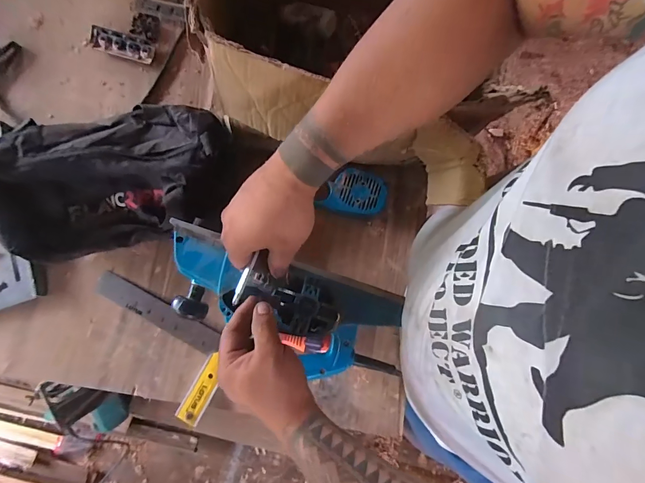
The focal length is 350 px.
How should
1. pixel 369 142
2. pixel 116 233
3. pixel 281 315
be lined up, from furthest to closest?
1. pixel 116 233
2. pixel 281 315
3. pixel 369 142

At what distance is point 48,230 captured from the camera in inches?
20.14

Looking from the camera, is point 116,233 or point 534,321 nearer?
point 534,321

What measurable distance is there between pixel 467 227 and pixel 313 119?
0.599 feet

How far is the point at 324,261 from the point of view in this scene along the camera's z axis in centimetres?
60.5

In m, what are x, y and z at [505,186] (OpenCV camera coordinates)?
(0.166, -0.050, 0.322)

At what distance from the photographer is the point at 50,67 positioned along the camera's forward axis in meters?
0.631

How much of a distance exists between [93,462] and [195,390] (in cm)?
111.7

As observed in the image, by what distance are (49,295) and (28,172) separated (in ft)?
0.660

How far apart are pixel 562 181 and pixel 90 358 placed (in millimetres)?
651

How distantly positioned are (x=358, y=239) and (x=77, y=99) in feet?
1.856

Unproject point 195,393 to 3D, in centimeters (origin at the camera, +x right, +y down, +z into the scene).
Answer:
(-20.2, 24.1, 55.5)

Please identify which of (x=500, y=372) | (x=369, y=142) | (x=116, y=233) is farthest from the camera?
(x=116, y=233)

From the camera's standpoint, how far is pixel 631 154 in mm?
171

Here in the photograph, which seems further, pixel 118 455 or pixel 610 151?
pixel 118 455

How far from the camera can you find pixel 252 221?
338mm

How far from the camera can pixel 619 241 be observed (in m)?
0.172

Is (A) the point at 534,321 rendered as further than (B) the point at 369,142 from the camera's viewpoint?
No

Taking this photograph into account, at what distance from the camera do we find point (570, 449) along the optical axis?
19.5 cm

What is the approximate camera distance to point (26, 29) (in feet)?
2.085

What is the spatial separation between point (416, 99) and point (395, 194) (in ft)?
1.071

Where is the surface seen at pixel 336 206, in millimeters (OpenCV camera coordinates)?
(22, -60, 593)

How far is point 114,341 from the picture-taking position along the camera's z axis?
1.848 ft
